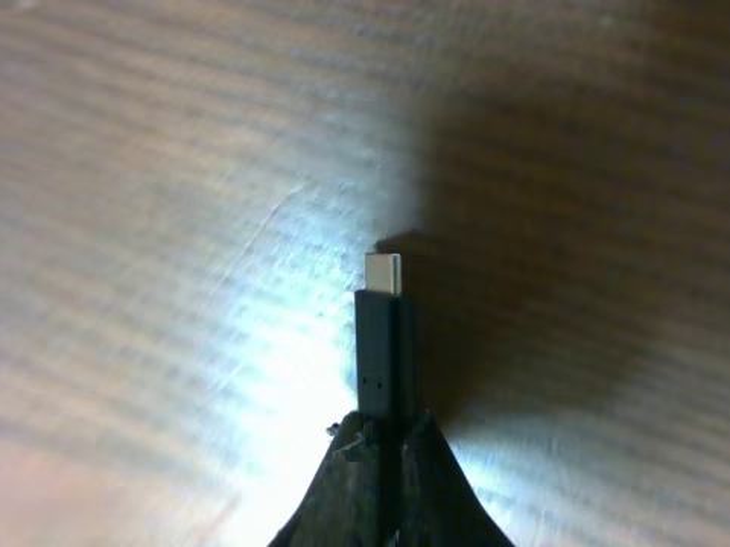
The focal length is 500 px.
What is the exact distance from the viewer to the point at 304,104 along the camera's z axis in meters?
0.08

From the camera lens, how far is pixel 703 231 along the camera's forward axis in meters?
0.07

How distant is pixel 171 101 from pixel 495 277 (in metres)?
0.07

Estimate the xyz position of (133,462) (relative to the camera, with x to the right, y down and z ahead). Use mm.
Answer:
(-56, 46, 122)

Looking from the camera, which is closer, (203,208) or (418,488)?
(418,488)

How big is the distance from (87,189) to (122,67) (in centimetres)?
2.5

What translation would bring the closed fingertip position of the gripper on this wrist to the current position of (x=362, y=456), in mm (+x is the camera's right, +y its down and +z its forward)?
(-4, -8, -23)

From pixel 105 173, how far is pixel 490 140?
0.238 ft

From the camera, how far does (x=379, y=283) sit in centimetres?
8.6

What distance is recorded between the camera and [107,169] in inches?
3.78

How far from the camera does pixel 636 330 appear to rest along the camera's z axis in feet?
0.26

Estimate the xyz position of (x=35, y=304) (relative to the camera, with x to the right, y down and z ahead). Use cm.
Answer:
(-7.4, 0.7, 11.3)

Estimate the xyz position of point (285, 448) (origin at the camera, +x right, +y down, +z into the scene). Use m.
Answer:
(-0.017, 0.038, 0.108)

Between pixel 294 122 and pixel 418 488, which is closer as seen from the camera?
pixel 418 488

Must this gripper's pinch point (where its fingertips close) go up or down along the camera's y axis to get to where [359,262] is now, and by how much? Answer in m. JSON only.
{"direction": "up", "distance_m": 0.036}

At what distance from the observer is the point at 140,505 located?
0.13m

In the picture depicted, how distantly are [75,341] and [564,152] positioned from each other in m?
0.11

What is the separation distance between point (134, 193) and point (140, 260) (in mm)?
14

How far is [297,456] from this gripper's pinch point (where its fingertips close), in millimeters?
23

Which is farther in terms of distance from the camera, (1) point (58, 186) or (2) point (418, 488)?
(1) point (58, 186)

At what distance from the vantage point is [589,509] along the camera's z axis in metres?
0.09

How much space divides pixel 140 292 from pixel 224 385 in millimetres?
26

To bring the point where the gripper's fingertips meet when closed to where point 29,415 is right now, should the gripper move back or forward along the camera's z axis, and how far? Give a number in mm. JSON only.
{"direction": "forward", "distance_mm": 31}

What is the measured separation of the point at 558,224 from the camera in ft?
0.26

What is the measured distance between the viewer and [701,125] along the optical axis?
6.8 cm
